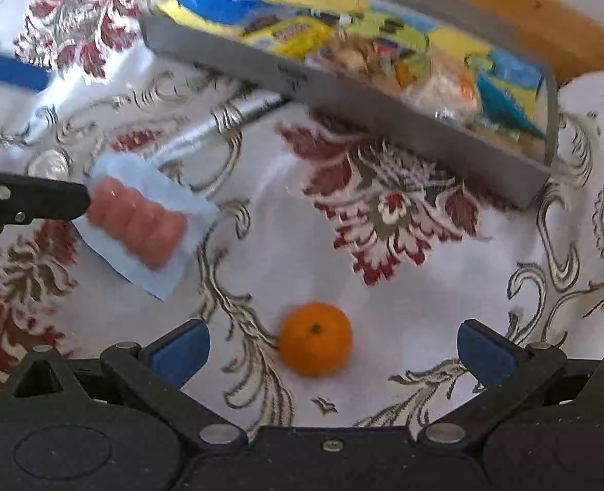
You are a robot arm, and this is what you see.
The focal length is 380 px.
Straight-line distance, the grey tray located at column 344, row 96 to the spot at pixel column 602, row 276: 21 cm.
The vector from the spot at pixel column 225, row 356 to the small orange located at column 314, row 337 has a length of 5 cm.
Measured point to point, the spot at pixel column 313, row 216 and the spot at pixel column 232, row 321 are 8 cm apart.
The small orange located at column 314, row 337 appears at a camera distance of 18 cm.
